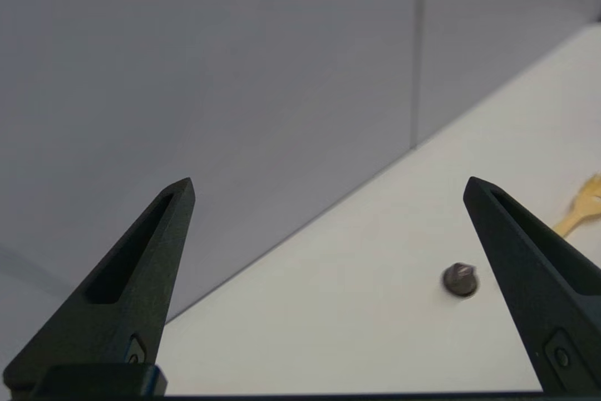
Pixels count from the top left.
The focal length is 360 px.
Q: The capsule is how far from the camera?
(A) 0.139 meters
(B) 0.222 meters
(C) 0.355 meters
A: C
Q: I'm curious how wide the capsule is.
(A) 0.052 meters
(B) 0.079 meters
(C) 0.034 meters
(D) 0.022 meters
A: C
